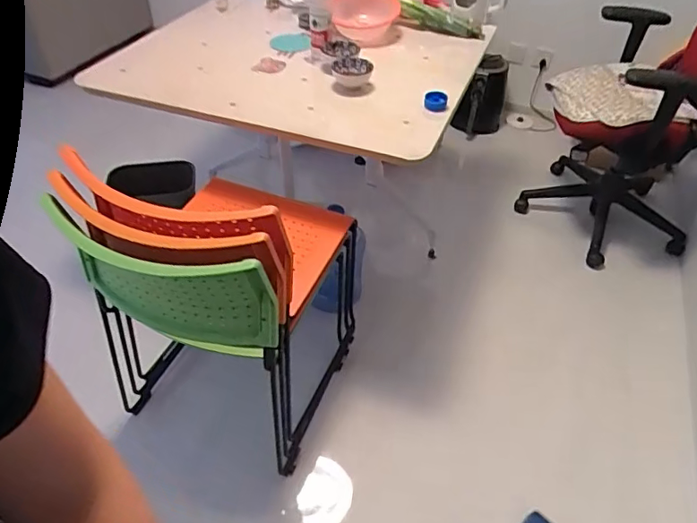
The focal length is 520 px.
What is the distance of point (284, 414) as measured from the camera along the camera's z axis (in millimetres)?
1302

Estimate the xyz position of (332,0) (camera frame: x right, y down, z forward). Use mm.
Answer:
(-44, -737, 1480)

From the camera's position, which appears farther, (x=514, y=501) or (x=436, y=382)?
(x=436, y=382)

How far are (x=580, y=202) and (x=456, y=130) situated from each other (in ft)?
2.124

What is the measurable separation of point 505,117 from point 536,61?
0.278 meters

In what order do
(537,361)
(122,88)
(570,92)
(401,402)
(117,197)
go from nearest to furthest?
(117,197) → (122,88) → (401,402) → (570,92) → (537,361)

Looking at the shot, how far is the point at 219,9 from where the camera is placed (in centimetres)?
157.5

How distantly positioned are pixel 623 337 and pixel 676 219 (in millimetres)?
719

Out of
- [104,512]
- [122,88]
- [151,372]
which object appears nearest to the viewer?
[104,512]

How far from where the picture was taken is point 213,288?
2.977ft

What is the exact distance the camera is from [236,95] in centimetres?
138.1

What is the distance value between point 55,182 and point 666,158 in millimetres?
2032

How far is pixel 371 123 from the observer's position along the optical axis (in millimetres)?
1289

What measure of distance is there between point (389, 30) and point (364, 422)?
45.26 inches

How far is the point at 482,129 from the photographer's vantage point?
236.9 cm

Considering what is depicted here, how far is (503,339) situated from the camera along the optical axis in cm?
209.9

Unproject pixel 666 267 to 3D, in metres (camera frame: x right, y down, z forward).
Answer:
(1.201, 0.022, 1.976)

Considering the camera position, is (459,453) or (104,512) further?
(459,453)

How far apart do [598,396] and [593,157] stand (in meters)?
0.911

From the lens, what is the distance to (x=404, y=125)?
126.0cm

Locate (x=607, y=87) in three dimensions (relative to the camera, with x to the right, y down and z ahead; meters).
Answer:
(0.861, -0.579, 1.741)

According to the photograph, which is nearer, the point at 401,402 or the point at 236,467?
the point at 236,467

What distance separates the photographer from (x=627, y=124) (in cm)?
165.7
